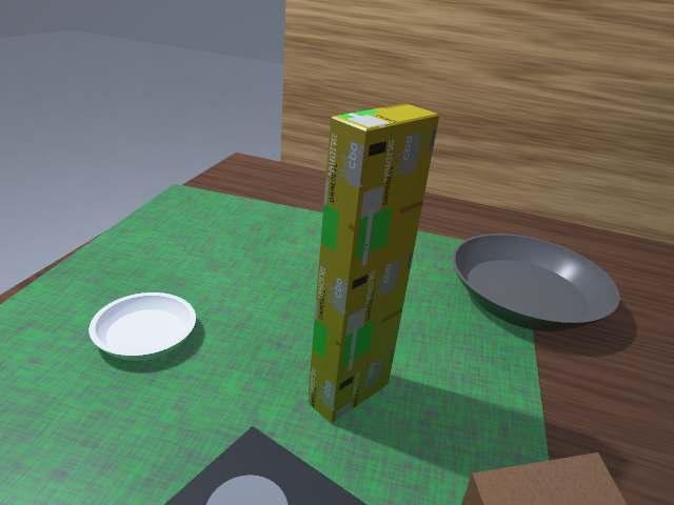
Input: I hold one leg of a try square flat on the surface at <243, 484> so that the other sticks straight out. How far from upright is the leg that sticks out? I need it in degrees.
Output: 0 degrees
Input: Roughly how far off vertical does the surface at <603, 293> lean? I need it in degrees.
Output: 37 degrees
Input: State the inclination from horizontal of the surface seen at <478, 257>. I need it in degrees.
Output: 47 degrees
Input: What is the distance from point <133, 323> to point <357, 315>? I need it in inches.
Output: 7 inches
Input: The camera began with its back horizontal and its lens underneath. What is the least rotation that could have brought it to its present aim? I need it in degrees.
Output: 60 degrees
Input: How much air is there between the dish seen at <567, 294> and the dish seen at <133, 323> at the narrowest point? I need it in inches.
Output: 8 inches
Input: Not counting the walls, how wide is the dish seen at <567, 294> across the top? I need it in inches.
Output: 5 inches
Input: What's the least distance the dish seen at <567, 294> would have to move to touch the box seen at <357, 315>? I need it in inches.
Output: 4 inches
